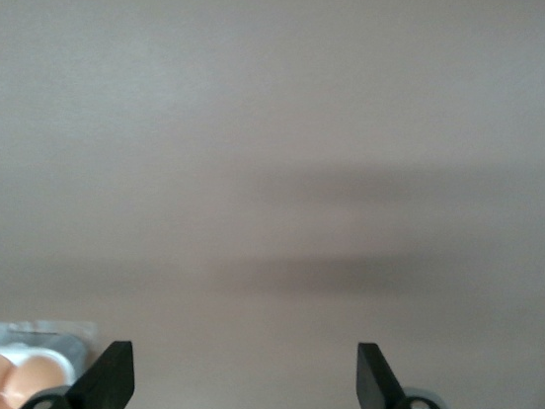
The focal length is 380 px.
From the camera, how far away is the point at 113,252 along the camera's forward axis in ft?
1.145

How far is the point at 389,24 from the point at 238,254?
0.232 meters

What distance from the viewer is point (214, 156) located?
1.087ft

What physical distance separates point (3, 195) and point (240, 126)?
0.727 feet

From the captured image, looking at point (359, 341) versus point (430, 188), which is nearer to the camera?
point (430, 188)

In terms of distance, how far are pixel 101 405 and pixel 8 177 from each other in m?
0.295

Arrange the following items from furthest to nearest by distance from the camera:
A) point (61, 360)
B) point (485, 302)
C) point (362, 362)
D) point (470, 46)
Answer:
point (485, 302)
point (61, 360)
point (470, 46)
point (362, 362)

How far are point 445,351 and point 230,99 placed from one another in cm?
31.1

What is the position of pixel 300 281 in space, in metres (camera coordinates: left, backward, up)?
(-0.026, -0.353, -0.071)

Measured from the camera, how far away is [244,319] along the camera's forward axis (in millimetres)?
361

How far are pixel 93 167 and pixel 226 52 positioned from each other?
0.152 metres

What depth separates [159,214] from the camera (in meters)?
0.342

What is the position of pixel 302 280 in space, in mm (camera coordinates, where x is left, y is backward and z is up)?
(-28, -353, -70)

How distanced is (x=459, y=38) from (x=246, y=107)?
183 millimetres

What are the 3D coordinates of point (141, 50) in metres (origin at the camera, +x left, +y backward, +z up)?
(0.108, -0.315, 0.126)

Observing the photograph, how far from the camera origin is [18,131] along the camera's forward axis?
1.079 ft

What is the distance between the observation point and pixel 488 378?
0.371m

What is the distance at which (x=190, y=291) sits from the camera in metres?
0.356

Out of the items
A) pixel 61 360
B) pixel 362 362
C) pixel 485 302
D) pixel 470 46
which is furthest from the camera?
pixel 485 302

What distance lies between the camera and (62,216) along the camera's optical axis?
0.343m

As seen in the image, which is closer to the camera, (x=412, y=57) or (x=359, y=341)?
(x=412, y=57)

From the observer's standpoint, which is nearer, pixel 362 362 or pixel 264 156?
pixel 362 362

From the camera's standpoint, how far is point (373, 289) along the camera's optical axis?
0.354 meters
